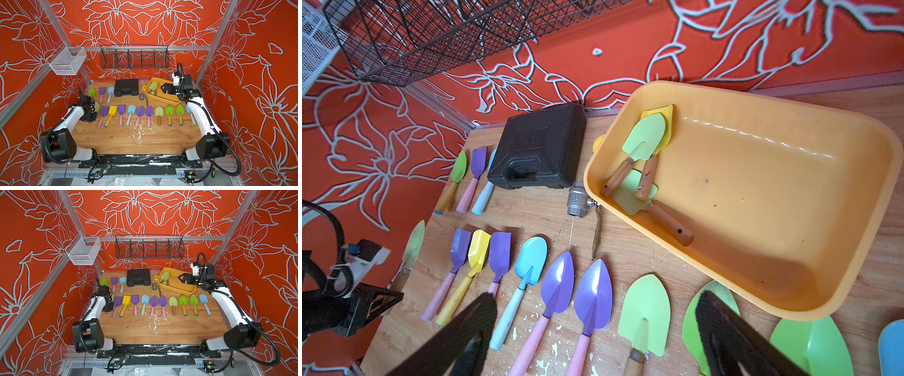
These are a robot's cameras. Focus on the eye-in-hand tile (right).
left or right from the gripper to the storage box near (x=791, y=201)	right
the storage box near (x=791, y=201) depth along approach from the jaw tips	19.9 centimetres
